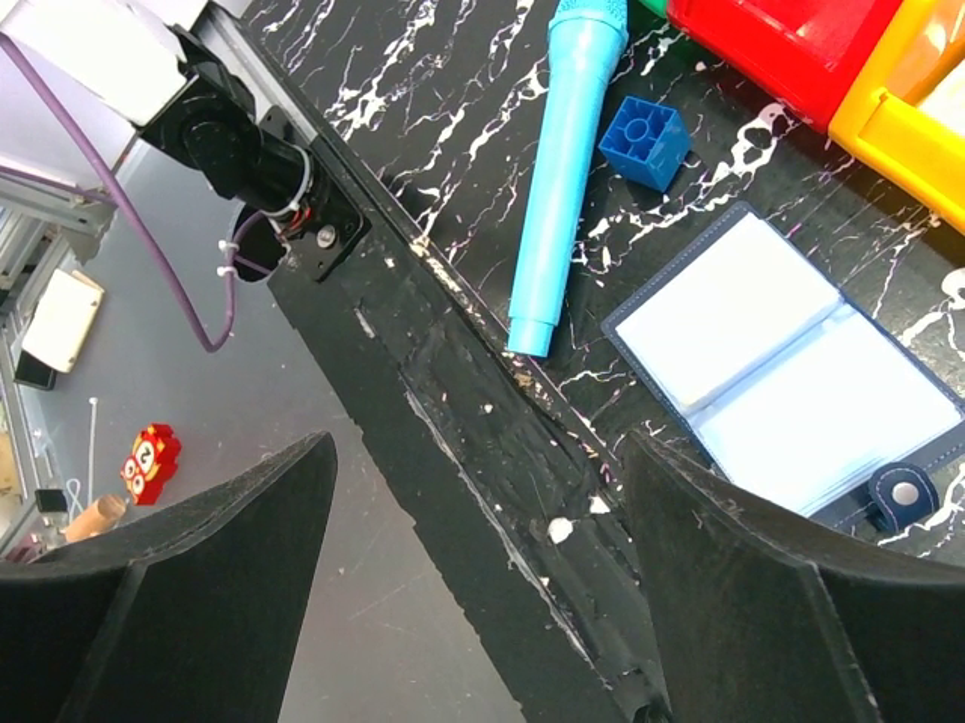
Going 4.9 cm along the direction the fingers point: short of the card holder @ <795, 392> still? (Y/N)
Y

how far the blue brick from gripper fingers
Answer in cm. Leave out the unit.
24.1

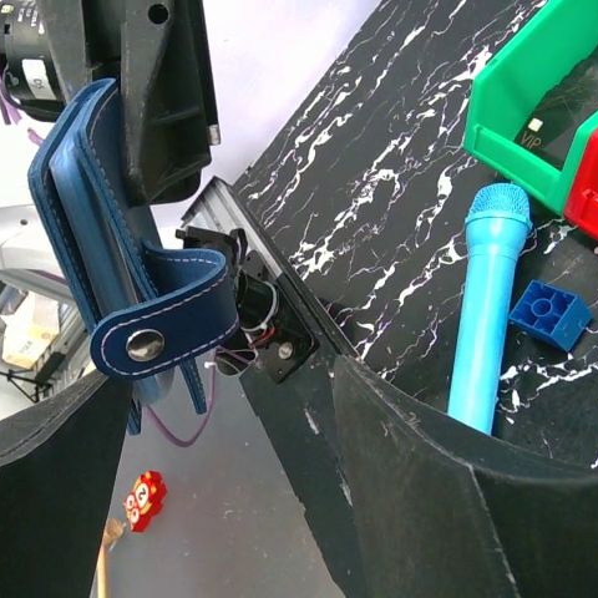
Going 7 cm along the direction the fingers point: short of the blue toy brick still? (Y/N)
Y

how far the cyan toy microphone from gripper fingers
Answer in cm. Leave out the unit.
32.0

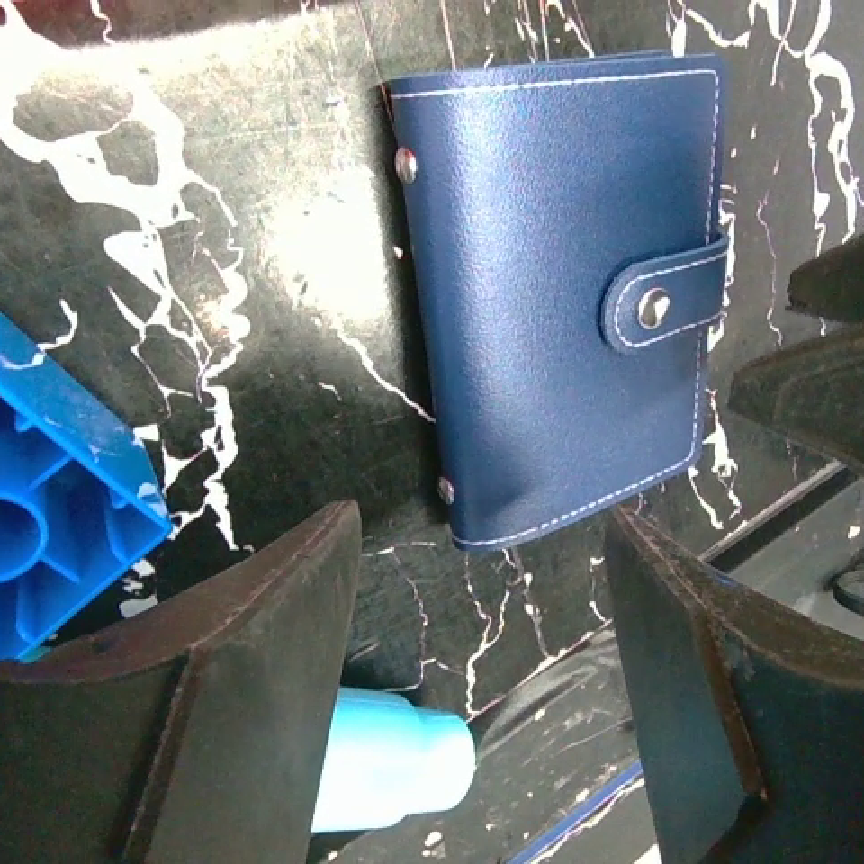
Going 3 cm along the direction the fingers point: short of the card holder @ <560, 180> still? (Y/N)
Y

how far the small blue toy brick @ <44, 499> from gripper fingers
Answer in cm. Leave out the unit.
8.1

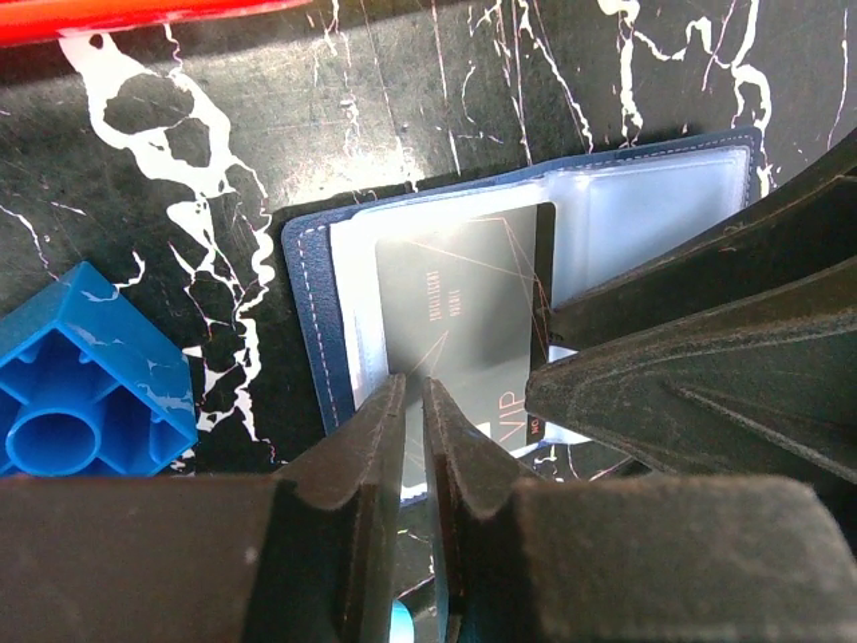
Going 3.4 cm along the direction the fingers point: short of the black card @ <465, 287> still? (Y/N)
N

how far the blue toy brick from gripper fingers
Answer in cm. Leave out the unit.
8.0

